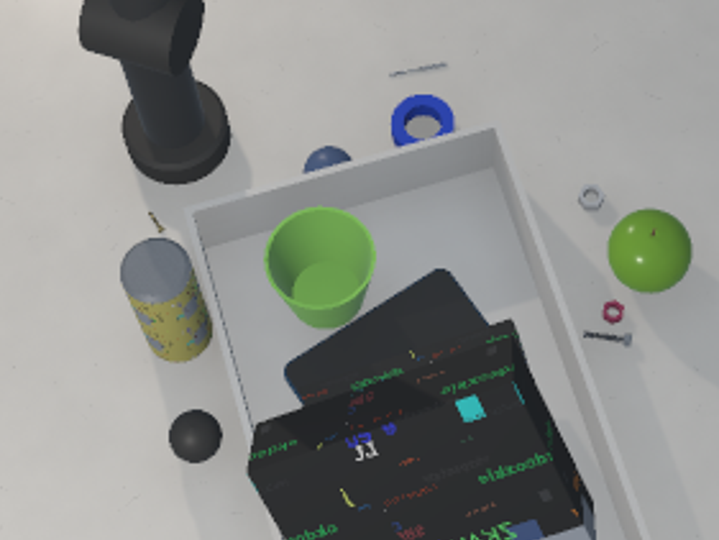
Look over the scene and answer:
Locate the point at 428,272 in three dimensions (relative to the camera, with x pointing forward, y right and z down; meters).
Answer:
(1.521, 0.056, 0.002)

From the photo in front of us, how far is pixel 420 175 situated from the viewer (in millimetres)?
1530

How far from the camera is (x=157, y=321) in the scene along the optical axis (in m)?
1.419

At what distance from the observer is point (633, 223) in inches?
57.79

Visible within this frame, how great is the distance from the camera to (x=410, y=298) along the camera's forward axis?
1.505 meters

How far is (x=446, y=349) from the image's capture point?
142.6cm

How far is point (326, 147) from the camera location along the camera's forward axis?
1.535m

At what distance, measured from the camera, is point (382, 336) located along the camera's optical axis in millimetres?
1493

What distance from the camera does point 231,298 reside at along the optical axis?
4.995 ft

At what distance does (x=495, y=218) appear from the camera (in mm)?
1537
